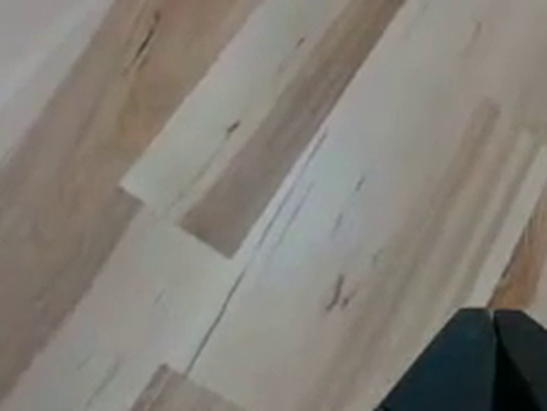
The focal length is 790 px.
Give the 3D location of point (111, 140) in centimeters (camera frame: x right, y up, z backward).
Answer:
(-5.2, 2.2, -27.9)

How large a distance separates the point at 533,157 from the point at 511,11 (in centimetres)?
6.7

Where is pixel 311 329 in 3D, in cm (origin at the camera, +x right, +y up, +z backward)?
(1.4, -4.2, -27.2)

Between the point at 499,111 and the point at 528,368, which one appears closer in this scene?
the point at 528,368

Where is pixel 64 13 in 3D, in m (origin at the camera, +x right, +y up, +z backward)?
(-0.069, 0.066, -0.288)

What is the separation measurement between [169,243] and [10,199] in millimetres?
50

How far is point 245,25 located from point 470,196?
106mm

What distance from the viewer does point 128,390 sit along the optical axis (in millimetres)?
256

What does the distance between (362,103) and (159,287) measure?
0.332 feet

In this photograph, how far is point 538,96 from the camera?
0.32 metres

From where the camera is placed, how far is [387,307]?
280mm

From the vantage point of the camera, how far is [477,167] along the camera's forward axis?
303 mm

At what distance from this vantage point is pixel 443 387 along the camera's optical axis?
77mm

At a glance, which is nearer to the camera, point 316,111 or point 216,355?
point 216,355

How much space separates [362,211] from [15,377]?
12.3 centimetres

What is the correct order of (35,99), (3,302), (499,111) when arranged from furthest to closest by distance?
(499,111) > (35,99) > (3,302)

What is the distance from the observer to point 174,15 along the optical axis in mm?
296

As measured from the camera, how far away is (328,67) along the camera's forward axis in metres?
0.30

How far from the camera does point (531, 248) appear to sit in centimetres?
29.7

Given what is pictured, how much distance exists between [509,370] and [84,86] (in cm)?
22.5

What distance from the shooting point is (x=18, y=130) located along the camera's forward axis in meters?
0.27

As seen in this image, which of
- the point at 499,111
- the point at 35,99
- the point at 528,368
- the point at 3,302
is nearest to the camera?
the point at 528,368

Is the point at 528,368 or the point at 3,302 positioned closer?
the point at 528,368
